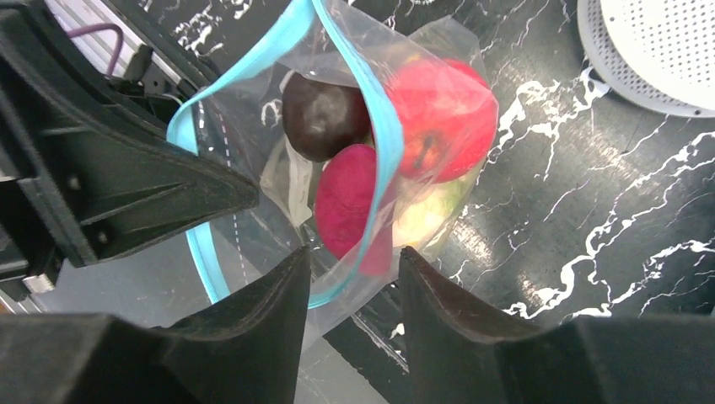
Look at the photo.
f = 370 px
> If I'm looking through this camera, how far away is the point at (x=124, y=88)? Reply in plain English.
360 mm or so.
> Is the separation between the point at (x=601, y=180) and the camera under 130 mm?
no
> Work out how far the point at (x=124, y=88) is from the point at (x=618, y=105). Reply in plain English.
About 461 mm apart.
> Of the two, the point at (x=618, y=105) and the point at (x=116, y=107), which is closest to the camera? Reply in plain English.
The point at (x=116, y=107) is closer.
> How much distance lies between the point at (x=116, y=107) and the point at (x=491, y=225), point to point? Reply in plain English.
They're about 323 mm apart.
